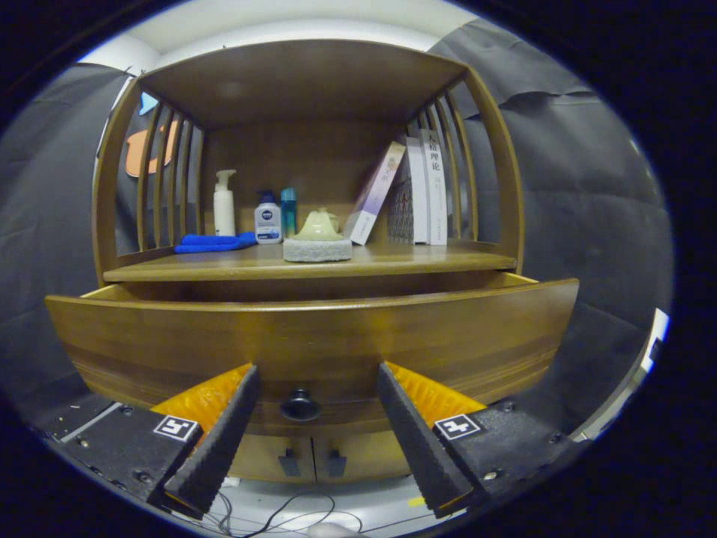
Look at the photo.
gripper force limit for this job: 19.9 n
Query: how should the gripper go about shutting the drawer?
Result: push the middle of its front gently
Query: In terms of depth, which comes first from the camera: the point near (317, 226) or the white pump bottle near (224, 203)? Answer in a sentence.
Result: Looking at the point near (317, 226) and the white pump bottle near (224, 203), what sits nearer the lens is the point near (317, 226).
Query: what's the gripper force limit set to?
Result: 19.9 n
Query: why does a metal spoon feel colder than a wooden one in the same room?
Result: metal conducts heat away from your hand faster than wood does.
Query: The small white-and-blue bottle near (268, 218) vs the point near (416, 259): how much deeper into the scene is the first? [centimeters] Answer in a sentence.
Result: Along the optical axis, the small white-and-blue bottle near (268, 218) is offset behind the point near (416, 259) by 23 cm.
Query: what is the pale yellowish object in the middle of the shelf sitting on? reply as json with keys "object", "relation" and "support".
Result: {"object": "pale yellowish object", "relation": "on", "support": "grey block"}
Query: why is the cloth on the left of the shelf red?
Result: it isn't red, it's blue
